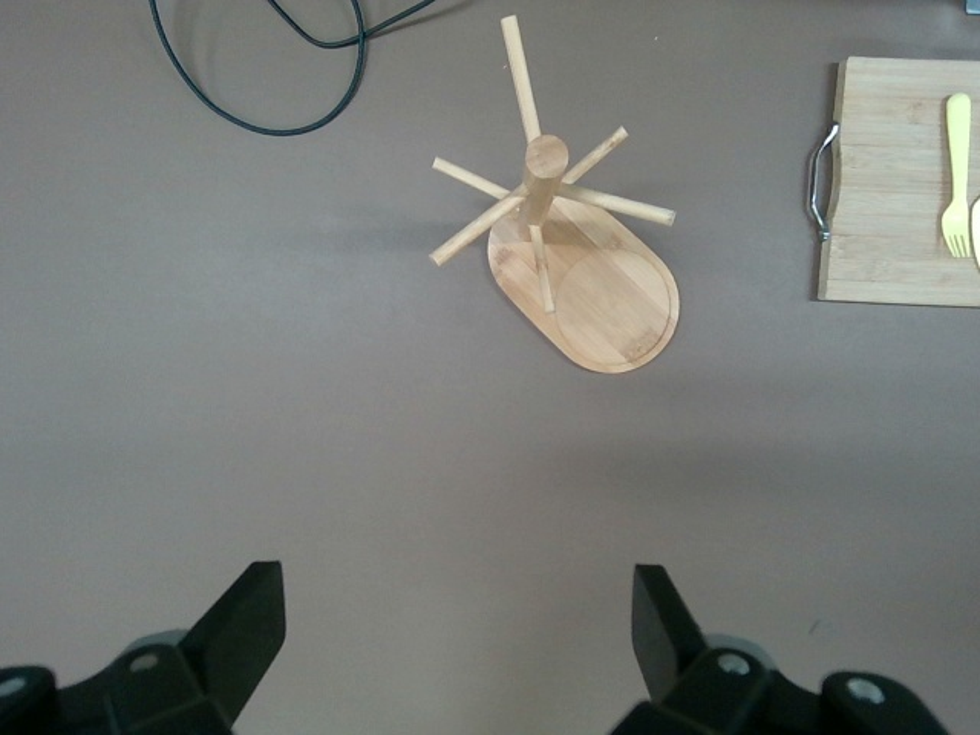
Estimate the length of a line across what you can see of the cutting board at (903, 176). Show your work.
Actual size ≈ 23.8 cm
Opposite edges: (898, 302), (908, 60)
Size in the image = √((908 - 898)² + (302 - 60)²) = 242 px
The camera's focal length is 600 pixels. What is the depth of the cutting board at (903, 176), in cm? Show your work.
Distance = focal length · actual size / size in the image = 600 · 23.8 / 242 = 59.0 cm
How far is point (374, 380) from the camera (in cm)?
63.6
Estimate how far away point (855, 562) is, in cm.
64.8
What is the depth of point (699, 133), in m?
0.609
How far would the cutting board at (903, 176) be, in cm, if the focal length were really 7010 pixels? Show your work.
Distance = focal length · actual size / size in the image = 7010 · 23.8 / 242 = 689.4 cm
